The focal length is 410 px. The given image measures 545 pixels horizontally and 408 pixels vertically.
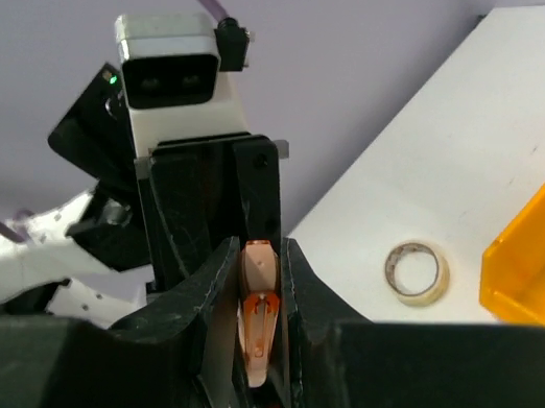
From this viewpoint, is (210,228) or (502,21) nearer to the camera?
(210,228)

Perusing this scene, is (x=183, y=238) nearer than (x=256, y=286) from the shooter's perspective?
No

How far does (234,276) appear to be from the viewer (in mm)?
118

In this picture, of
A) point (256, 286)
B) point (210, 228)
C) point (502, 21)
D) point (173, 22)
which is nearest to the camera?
point (256, 286)

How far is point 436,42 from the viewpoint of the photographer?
823mm

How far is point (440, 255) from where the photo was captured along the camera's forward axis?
538 mm

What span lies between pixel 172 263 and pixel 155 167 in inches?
2.20

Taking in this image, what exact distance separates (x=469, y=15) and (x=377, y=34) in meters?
0.218

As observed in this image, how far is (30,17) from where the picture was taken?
23.17 inches

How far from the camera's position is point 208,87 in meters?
0.191

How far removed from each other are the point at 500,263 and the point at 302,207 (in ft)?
1.560

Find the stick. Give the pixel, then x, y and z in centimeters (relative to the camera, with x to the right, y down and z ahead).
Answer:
(260, 313), at (-0.4, 3.7, 13.8)

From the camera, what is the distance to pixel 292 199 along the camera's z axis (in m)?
0.845

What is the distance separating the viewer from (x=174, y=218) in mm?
187

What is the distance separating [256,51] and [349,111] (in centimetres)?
22.3

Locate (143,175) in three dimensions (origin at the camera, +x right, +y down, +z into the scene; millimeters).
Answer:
(-64, -14, 203)

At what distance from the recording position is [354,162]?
2.810ft

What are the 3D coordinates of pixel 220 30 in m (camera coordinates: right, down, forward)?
(-0.023, -0.076, 0.179)
